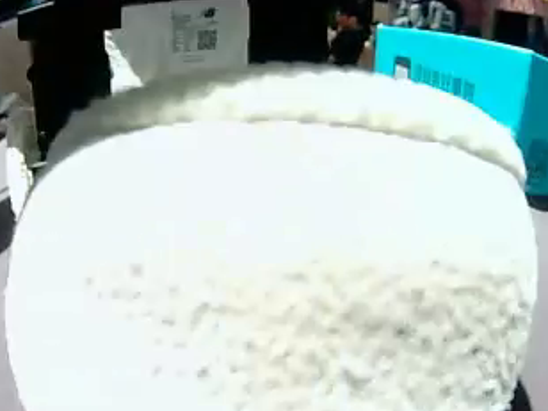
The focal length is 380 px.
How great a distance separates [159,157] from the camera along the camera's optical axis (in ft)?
0.14

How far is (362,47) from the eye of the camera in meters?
2.79

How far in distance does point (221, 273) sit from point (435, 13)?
4851mm

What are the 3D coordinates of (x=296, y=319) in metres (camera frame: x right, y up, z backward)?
(0.002, -0.012, -0.039)

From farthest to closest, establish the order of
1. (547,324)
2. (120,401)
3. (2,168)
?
(2,168)
(547,324)
(120,401)

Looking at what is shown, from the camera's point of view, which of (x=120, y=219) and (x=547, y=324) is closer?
(x=120, y=219)

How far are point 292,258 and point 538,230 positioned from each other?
31.3 centimetres

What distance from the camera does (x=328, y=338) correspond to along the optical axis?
3.9 cm

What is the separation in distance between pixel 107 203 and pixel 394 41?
0.57 m

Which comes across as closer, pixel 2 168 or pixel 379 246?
pixel 379 246

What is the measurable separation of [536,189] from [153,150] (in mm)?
390

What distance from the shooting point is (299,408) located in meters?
0.04

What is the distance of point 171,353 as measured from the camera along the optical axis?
0.127 feet

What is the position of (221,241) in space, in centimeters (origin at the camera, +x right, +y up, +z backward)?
(-0.6, -0.4, -4.0)

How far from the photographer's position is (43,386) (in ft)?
0.13

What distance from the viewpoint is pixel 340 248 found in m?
0.04

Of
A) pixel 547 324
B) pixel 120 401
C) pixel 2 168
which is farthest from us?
pixel 2 168

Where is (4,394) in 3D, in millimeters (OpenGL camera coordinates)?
(-119, -78, -118)

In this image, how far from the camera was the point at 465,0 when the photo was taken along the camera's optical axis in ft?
13.64

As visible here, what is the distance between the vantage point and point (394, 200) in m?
0.04

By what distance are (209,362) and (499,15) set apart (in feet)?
19.52

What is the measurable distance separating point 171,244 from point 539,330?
0.21 metres

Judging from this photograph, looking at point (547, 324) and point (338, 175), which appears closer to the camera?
point (338, 175)
